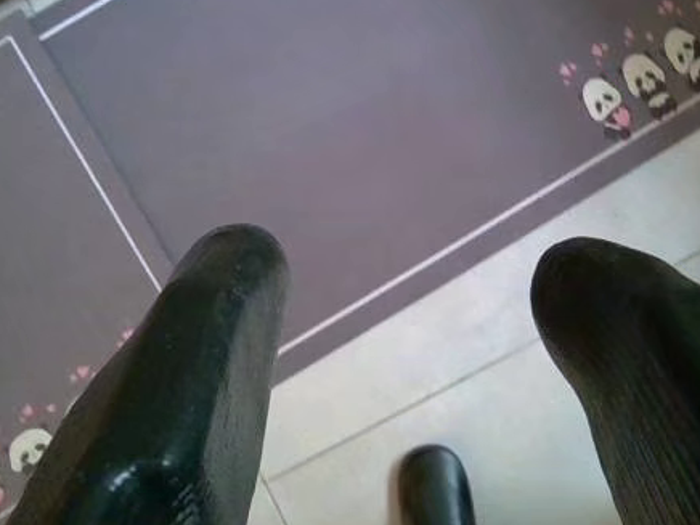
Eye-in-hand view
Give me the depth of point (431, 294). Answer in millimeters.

Maybe 655 mm.

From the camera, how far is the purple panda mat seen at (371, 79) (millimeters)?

Estimated at 660 mm.

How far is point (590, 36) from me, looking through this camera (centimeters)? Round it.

Point (590, 36) sits about 65 cm away.

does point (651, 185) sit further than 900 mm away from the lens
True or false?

False

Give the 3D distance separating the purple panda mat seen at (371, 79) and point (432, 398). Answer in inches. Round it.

Best guess: 13 in.

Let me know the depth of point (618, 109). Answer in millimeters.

Looks like 644 mm.

